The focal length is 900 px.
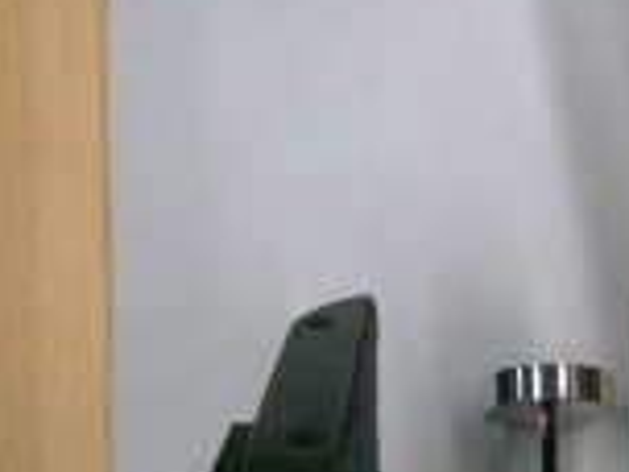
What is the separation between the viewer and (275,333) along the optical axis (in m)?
0.141

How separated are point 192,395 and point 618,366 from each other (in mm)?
65

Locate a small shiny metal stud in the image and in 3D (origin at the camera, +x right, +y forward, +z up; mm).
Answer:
(552, 465), at (34, 124, -33)

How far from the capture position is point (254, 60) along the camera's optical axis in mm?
156

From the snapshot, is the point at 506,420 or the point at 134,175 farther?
the point at 134,175

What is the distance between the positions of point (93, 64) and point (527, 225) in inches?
3.75

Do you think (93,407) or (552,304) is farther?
(93,407)

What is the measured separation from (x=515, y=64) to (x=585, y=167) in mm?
21

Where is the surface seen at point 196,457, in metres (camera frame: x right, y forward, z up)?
(-0.018, 0.138, -0.034)

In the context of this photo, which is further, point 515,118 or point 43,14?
point 43,14

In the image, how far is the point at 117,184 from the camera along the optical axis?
0.154 metres

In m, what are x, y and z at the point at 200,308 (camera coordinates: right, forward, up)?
(-0.017, 0.145, -0.012)

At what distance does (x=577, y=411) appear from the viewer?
124mm

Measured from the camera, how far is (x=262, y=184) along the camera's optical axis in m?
0.149

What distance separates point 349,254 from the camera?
0.468ft

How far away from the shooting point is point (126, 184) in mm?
154

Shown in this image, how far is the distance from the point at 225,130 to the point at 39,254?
0.158ft

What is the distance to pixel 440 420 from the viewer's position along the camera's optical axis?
132 millimetres
